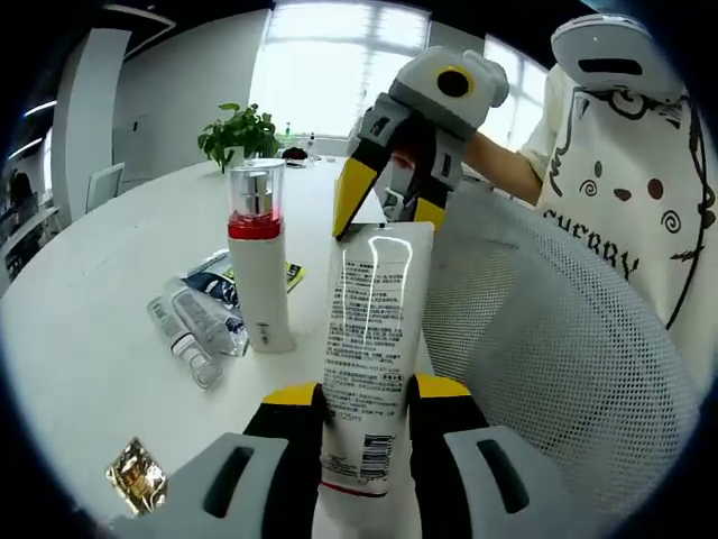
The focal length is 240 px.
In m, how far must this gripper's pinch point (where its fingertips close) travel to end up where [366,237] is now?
0.067

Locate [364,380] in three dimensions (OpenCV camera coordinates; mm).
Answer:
(0, 51, 99)

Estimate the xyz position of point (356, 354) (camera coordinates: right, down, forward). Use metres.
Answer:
(-0.004, 0.040, 0.105)

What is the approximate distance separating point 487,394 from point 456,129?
0.244m

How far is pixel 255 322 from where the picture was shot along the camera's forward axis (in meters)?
0.179

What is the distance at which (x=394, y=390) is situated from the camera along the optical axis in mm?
96

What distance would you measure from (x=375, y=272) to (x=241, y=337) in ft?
0.555

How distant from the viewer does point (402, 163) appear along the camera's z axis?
0.215m

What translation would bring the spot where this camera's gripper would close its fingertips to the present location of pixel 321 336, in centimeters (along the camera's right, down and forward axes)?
(-4.1, 1.9, 10.9)

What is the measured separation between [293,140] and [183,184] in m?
1.097

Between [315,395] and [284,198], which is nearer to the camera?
[315,395]

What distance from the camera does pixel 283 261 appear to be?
167 mm

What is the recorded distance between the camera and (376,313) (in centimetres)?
11.2

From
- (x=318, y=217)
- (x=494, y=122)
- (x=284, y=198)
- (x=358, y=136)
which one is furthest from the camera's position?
(x=494, y=122)

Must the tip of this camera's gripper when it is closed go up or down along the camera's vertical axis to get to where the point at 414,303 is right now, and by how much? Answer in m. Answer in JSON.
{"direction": "up", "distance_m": 0.033}

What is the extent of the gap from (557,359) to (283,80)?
2.791 meters

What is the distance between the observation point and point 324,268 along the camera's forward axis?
341 mm

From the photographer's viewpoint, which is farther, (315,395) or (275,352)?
(275,352)

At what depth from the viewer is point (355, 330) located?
10.9cm

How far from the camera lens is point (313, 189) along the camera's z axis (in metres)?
0.737

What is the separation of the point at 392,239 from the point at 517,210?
223mm

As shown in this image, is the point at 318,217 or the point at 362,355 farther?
the point at 318,217

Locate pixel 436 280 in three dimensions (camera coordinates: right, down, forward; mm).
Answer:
(95, 16, 301)

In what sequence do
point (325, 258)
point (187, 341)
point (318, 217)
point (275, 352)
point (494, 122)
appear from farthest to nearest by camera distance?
point (494, 122), point (318, 217), point (325, 258), point (275, 352), point (187, 341)

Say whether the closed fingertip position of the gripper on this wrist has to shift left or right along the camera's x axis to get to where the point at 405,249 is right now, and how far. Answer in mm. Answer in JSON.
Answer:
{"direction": "right", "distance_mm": 24}

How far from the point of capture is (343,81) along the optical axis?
1.869 metres

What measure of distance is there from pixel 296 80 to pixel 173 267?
8.183 feet
